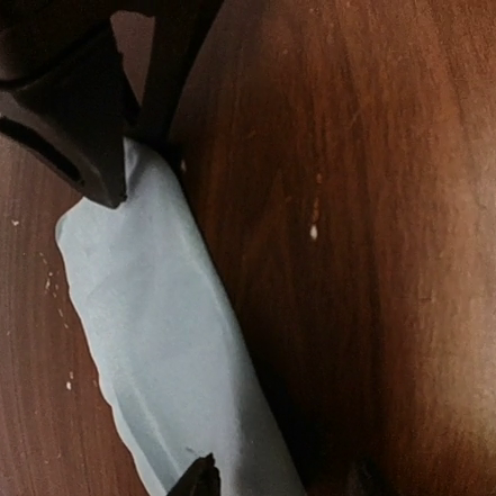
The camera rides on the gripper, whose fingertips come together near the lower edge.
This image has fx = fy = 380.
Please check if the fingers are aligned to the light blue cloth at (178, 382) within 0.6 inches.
Nope.
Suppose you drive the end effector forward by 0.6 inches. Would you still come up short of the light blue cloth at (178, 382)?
Yep.
